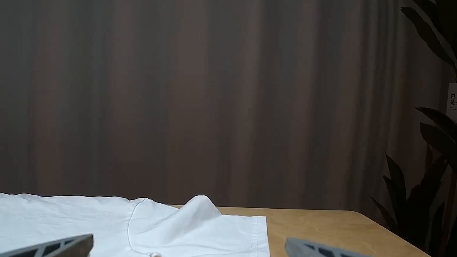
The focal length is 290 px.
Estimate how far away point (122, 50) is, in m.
0.984
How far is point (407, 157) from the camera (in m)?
1.069
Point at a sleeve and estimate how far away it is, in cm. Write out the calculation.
Location: (197, 241)
Edge pixels: (127, 234), (267, 237)
Span in pixels = sqrt((267 - 127)^2 + (237 - 234)^2) = 140 px
Physical span: about 17.5 cm
Depth = focal length * physical span / span in pixels = 290 * 17.5 / 140 = 36.2 cm
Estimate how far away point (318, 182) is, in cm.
106.9
